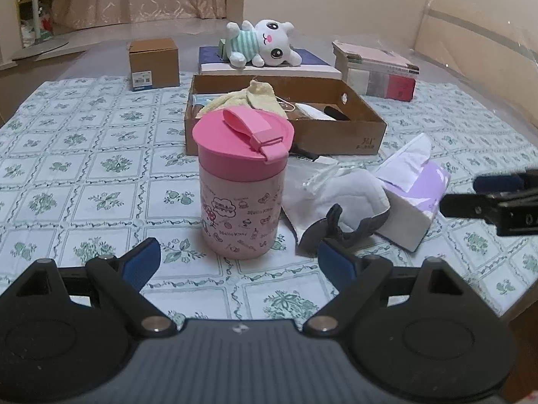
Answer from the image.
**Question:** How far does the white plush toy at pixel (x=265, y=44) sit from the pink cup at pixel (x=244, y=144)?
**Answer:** 48 centimetres.

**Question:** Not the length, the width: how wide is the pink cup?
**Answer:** 8 centimetres.

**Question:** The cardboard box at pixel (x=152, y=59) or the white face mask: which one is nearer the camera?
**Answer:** The white face mask.

